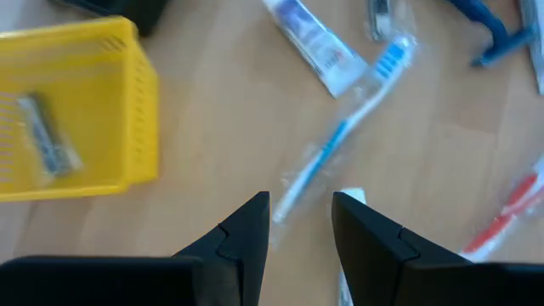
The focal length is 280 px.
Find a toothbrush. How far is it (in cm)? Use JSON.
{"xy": [395, 59], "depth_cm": 20.8}
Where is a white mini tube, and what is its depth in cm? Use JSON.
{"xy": [337, 63], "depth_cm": 21.1}
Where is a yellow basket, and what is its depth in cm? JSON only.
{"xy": [78, 63], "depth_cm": 20.8}
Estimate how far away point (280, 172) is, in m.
0.205
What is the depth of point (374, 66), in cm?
20.9
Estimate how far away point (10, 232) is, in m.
0.221
